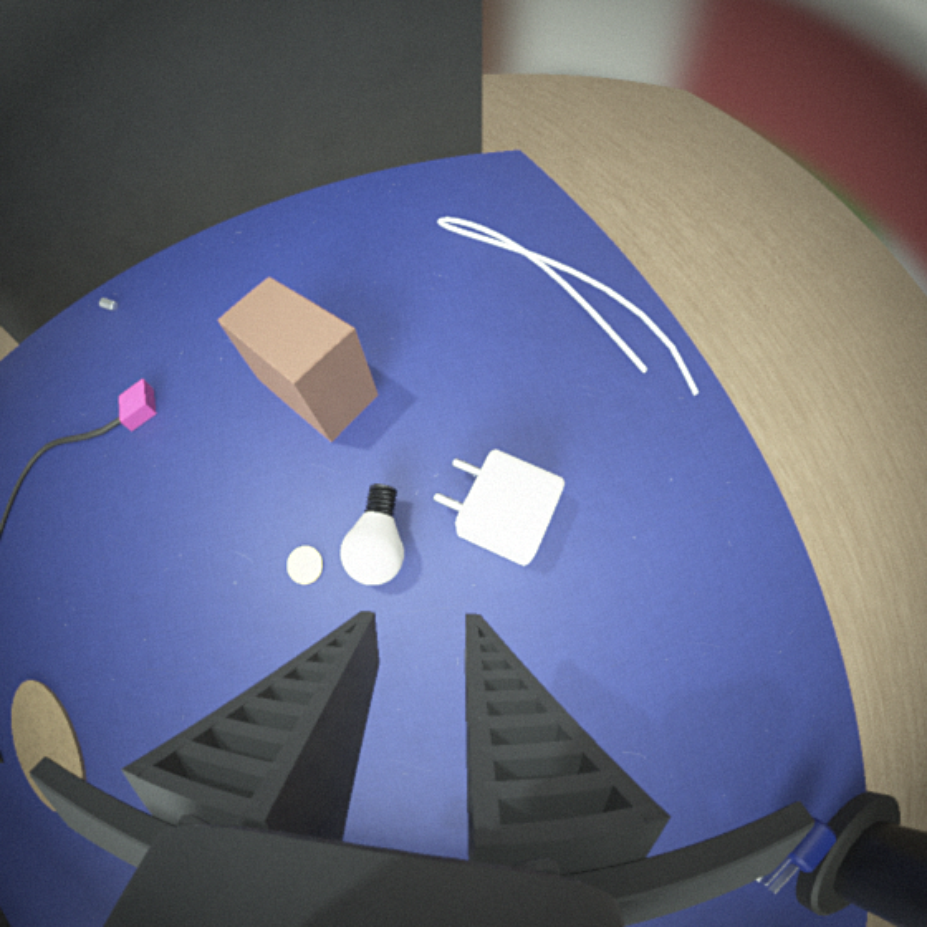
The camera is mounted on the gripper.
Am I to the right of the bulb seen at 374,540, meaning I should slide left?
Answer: Yes
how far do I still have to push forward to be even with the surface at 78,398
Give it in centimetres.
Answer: 15.4
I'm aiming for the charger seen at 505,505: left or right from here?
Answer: right
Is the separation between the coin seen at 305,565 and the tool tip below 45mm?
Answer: No
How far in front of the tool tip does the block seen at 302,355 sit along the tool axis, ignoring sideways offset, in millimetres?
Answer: 80
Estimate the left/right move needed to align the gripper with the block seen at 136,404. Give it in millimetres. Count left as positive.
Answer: 207
